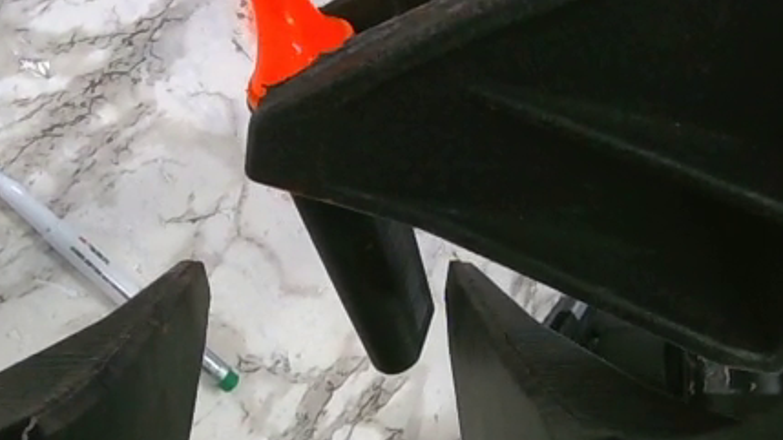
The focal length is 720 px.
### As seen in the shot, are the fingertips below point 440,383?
no

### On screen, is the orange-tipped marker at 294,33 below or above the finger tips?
above

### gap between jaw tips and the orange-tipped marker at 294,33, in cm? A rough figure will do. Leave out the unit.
6

